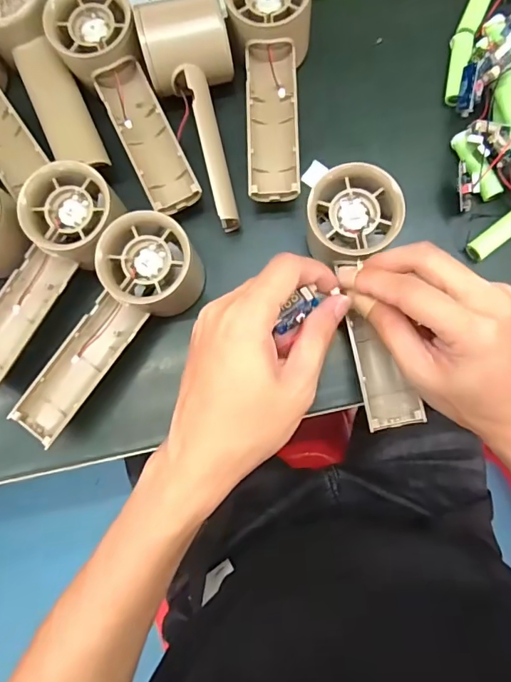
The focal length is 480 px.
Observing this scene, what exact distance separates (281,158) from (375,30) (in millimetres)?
135

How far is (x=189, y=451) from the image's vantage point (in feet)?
0.781

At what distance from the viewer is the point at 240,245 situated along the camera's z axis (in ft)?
1.151

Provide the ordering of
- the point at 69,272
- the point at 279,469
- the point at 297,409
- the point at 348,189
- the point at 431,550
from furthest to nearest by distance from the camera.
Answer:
the point at 279,469 > the point at 431,550 > the point at 69,272 > the point at 348,189 > the point at 297,409

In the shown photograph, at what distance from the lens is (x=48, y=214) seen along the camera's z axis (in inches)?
11.96

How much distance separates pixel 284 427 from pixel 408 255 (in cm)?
11.2

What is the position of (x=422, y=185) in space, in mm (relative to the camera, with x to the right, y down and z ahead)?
(122, -113, 341)

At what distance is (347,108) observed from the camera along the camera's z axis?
34.5 cm

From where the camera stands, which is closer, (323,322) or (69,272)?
(323,322)

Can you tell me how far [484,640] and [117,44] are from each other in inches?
19.82

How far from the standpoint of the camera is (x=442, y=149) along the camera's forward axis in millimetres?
336

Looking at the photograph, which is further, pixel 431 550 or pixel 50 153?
pixel 431 550

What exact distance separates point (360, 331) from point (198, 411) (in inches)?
4.73

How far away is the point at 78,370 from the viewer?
317 mm

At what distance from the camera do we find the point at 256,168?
1.043 ft

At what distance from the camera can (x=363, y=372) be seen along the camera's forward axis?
0.297 metres

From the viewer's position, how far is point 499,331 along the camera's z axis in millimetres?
237

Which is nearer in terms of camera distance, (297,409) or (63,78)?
(297,409)

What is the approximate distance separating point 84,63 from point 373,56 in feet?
0.672

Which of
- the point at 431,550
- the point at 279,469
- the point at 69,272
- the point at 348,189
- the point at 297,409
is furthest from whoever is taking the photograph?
the point at 279,469

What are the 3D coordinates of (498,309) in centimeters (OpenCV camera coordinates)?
(12.3, -1.6, 23.9)

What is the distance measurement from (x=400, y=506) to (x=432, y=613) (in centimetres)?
9.9

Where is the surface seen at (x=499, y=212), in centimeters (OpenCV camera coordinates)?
(16.8, -8.8, 32.3)
